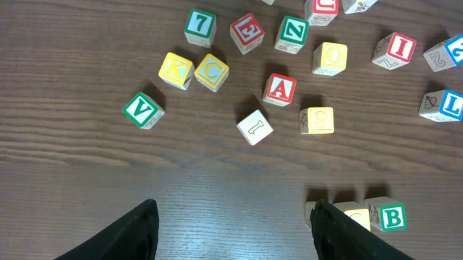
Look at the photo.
Input: If a tool sweeps the cube near <396, 46> leftward in the camera image, does the cube near <396, 46> get closer to the pale block near <255, 127>?
Output: yes
Input: Rotate this picture by 180°. Which side is the pale block near <255, 127> on relative to the cube near <396, 46>, right or left?
Output: right
